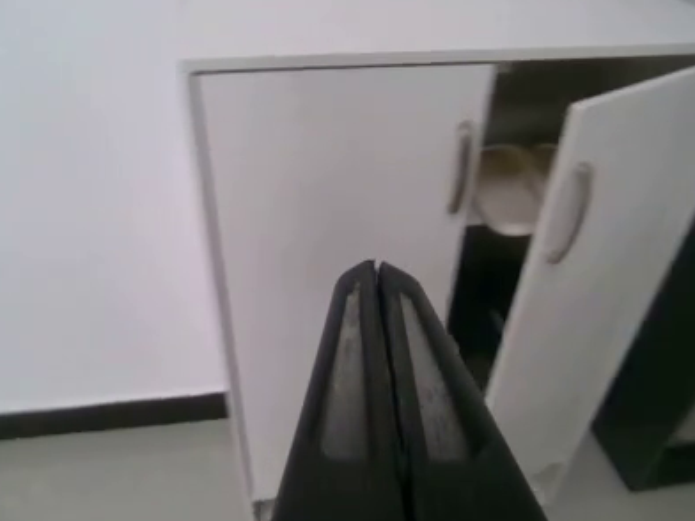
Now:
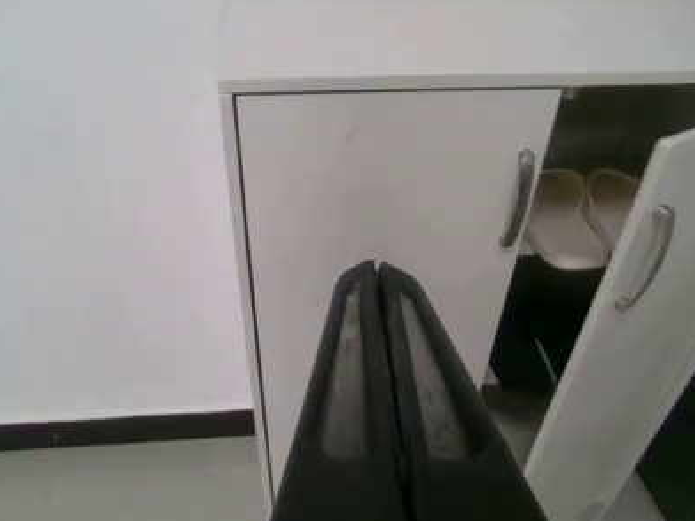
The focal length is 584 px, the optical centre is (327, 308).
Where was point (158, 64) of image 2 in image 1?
[123, 54]
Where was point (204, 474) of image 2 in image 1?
[182, 456]
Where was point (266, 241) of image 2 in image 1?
[230, 212]
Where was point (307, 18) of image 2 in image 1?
[262, 5]
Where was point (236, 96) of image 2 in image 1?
[197, 75]
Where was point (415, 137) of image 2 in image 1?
[363, 110]
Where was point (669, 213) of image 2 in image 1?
[587, 169]
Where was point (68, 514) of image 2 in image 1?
[49, 500]
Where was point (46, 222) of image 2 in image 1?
[18, 211]
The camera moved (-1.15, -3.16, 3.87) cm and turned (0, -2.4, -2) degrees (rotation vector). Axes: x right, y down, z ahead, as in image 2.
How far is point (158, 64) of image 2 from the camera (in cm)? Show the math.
Match in image 1: (123, 54)
Lens distortion: small
Without the rotation = (123, 54) rotated by (0, 2.4, 2) degrees = (159, 51)
Disparity in y = 51 - 64 = -13 px
Pixels from centre = 51 - 308 = -257 px
Depth = (focal length * move down - pixels from centre * move ahead) / disparity = (584 * (-3.16) - (-257) * 3.87) / (-13) = (-1845.44 - (-994.59)) / (-13) = -850.85 / (-13) = 65.5 cm
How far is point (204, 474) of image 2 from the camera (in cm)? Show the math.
Match in image 1: (182, 456)
Lens distortion: small
Without the rotation = (182, 456) rotated by (0, 2.4, 2) degrees = (203, 450)
Disparity in y = 450 - 474 = -24 px
Pixels from centre = 450 - 308 = 142 px
Depth = (focal length * move down - pixels from centre * move ahead) / disparity = (584 * (-3.16) - 142 * 3.87) / (-24) = (-1845.44 - 549.54) / (-24) = -2394.98 / (-24) = 99.8 cm
